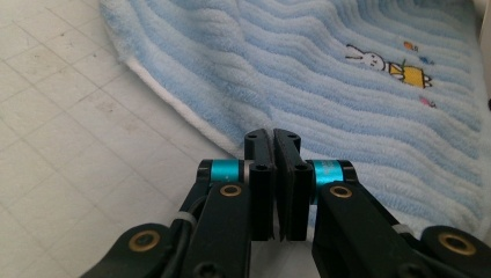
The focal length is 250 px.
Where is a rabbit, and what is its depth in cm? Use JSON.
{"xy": [410, 74], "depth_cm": 17.2}
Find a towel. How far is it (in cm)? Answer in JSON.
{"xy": [353, 72], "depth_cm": 16.4}
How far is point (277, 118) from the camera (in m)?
0.123
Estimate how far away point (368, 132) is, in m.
0.126
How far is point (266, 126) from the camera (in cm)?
11.0
